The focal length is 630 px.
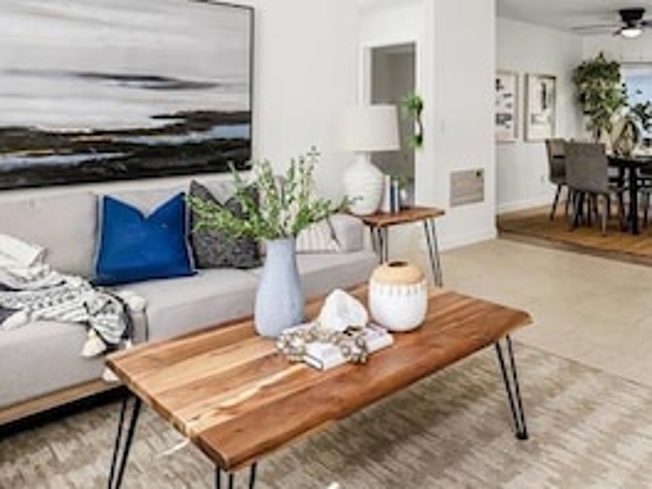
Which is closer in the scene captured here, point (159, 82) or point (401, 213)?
point (159, 82)

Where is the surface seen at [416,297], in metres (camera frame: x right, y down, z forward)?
(0.32, 0.16, 2.16)

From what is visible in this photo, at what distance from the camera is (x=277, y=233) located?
2.13 meters

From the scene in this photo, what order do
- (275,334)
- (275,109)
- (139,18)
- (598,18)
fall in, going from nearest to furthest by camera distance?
(275,334) → (139,18) → (275,109) → (598,18)

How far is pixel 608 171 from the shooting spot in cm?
614

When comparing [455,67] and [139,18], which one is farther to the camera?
[455,67]

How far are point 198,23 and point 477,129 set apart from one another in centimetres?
301

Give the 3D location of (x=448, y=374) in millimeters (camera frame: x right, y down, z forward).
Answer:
(582, 578, 2973)

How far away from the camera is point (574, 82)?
26.0 ft

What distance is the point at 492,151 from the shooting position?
583 cm

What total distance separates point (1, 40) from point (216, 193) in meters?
1.27

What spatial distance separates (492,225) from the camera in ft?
19.7

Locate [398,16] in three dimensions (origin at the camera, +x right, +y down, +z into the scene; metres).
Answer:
(0.74, -2.28, 5.90)

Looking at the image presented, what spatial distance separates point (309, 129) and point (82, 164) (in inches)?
60.6

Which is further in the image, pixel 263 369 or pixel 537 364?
pixel 537 364

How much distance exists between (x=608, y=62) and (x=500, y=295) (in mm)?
5051

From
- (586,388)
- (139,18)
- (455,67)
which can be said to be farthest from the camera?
(455,67)

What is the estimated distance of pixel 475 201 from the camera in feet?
18.9

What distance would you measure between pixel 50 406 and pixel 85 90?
157 cm

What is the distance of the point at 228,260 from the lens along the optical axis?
3233 mm

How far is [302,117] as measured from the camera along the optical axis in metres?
4.19

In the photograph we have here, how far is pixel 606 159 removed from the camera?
19.4 ft

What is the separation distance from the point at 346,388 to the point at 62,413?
4.92 feet
